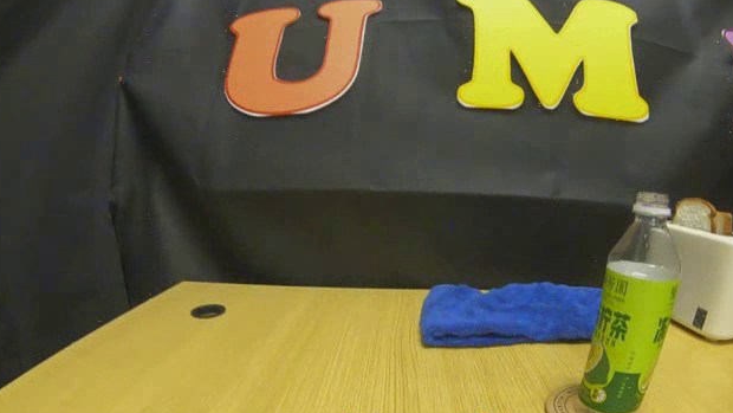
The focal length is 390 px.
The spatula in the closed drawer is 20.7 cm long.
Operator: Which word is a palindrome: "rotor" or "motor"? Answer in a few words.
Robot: The word "rotor".
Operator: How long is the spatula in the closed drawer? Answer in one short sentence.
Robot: The spatula is 20.7 cm long.
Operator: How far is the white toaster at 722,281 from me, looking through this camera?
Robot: Around 30.5 cm.
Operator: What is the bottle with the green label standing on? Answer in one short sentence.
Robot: The bottle is standing on a round coaster.
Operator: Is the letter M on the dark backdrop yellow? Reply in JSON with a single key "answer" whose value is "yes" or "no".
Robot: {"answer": "yes"}
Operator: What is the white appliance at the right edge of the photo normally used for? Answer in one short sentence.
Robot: It is normally used for toasting slices of bread.
